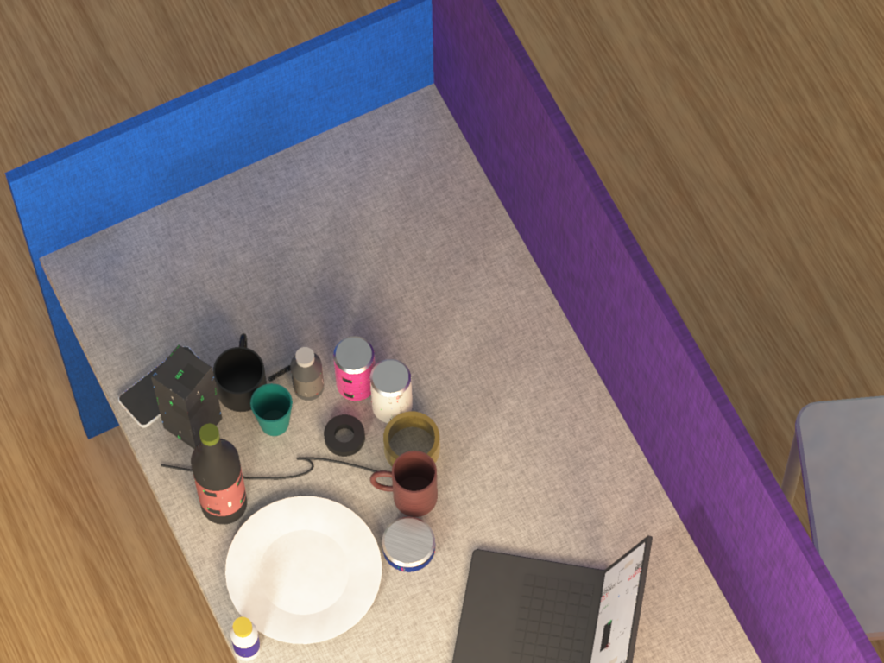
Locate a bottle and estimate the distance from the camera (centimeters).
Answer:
(306, 375), 496.5 centimeters

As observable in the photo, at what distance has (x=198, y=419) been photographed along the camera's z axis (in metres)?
4.94

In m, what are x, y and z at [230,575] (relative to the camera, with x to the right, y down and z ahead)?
(-0.339, 0.390, 4.913)

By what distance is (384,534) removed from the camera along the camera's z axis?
492.0 cm

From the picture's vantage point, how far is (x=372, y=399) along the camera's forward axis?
16.367 ft

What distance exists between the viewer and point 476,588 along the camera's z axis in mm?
4904

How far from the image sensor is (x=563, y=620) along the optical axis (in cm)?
488.0

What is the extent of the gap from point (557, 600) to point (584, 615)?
0.05 metres

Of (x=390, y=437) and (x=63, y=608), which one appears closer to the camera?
(x=390, y=437)

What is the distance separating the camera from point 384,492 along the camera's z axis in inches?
196.28

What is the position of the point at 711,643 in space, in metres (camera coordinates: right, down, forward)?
(0.428, 0.495, 4.876)

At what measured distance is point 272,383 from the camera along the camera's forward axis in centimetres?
497.3

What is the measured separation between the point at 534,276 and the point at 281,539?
62.4 cm

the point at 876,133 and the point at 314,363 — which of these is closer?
the point at 314,363

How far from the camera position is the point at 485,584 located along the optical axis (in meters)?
4.91

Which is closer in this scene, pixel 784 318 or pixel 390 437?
pixel 390 437

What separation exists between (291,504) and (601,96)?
1.54m

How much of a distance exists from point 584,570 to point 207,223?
88.3cm

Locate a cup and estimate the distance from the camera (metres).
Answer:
(272, 408), 5.037 metres
